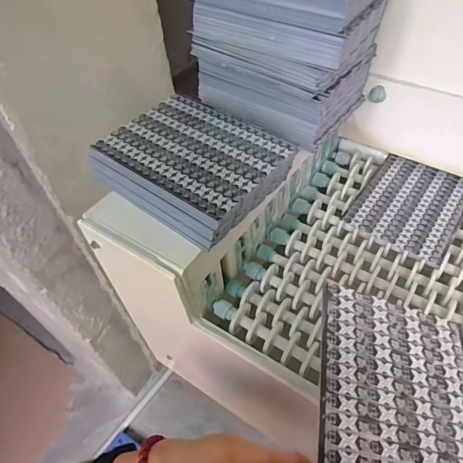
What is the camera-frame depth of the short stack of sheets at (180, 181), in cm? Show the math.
Edges: (120, 126), (249, 211)
True size across the view ≈ 18.0 cm
Size in pixels = √((249 − 120)² + (211 − 126)²) = 154 px
Focal length ≈ 380 px
Depth = focal length × true size / size in pixels = 380 × 18.0 / 154 = 44.4 cm
